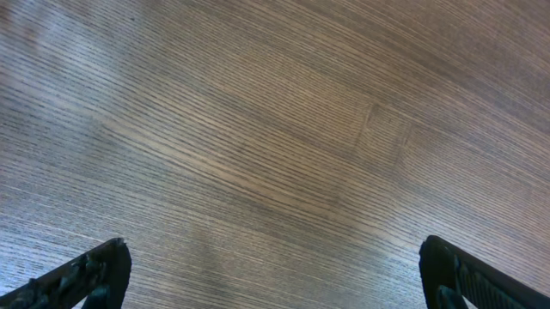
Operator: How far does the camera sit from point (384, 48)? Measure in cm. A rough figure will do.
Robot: 22 cm, roughly.
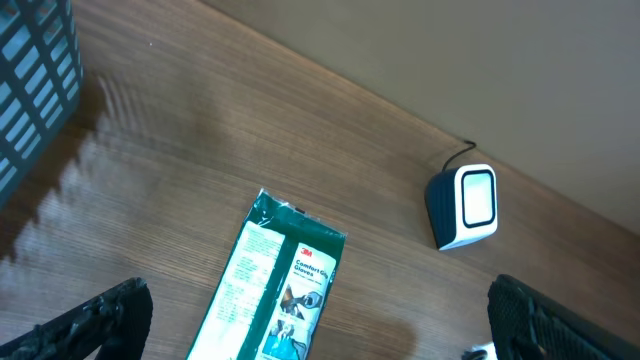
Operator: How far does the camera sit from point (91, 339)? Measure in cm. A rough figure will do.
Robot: 6 cm, roughly.
